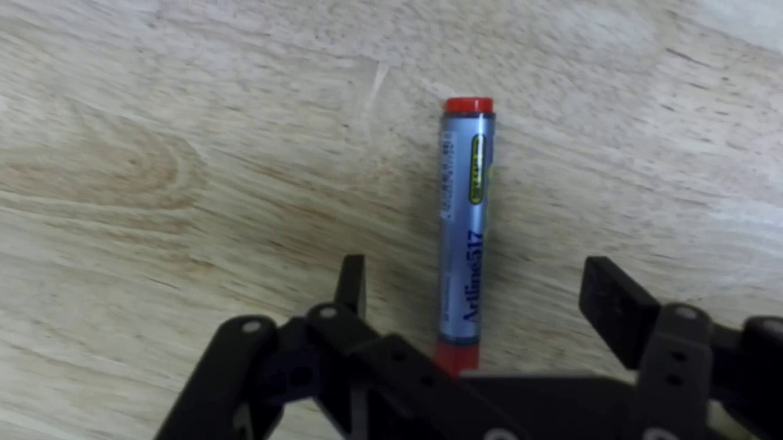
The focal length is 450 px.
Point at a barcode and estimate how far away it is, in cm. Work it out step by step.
Pixel: (447, 150)
Opposite edges: (447, 131), (447, 219)
Span in pixels = 219 - 131 = 88 px
Actual span ≈ 3.2 cm
Distance from the camera = focal length · actual span / span in pixels = 450 · 3.2 / 88 = 16.4 cm
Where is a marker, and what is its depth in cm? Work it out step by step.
Pixel: (468, 117)
Opposite edges: (440, 234), (485, 237)
Span in pixels = √((485 - 440)² + (237 - 234)²) = 45 px
Actual span ≈ 1.7 cm
Distance from the camera = focal length · actual span / span in pixels = 450 · 1.7 / 45 = 17.0 cm
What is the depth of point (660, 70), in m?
0.169
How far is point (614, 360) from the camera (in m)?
0.195
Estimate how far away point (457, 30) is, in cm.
16.5
